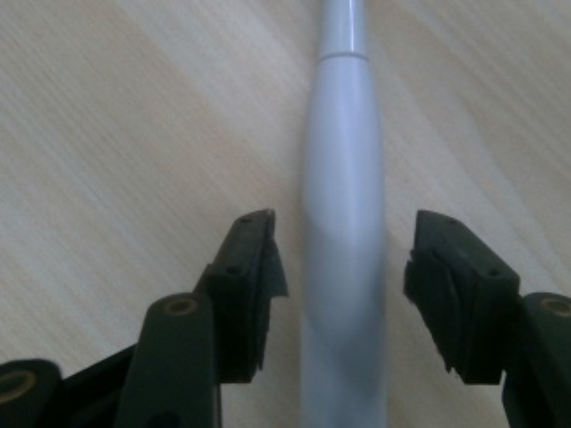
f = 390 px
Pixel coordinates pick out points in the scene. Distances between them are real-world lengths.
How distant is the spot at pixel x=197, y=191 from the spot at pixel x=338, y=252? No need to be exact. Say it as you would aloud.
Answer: six centimetres
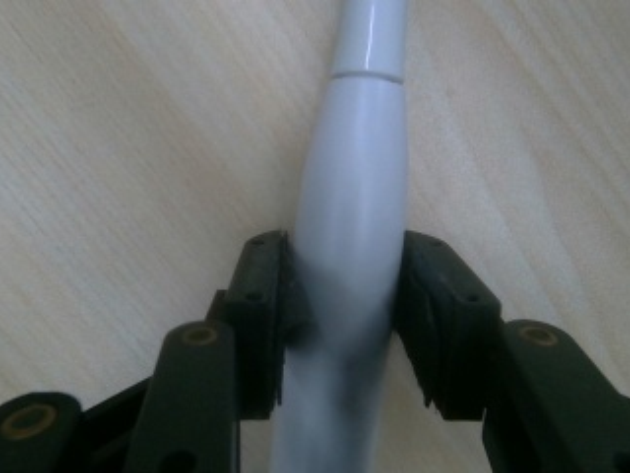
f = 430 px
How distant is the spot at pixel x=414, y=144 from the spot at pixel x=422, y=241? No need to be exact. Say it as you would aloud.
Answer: three centimetres
